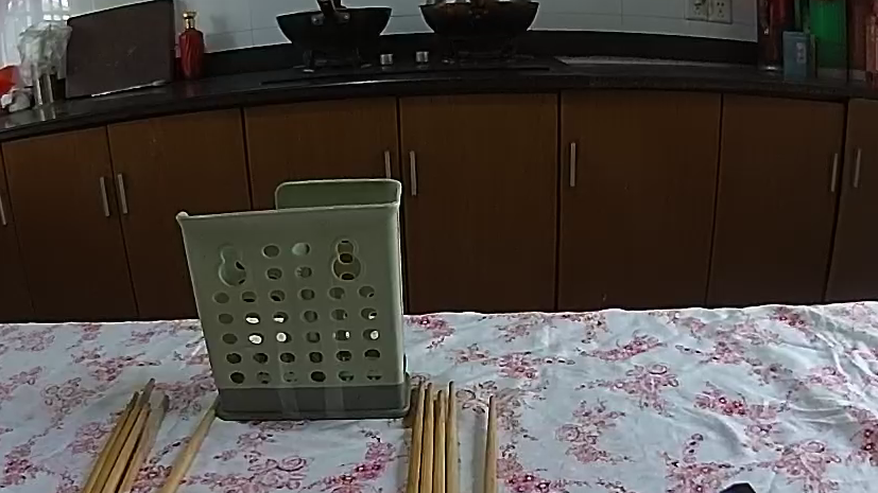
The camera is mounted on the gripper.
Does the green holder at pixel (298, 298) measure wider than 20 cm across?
no

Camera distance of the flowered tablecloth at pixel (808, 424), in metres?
roughly 0.384 m

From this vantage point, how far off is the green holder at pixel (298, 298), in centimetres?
roughly 38.6 cm

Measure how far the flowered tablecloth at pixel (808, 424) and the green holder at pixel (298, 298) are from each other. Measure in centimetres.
roughly 34.1 cm

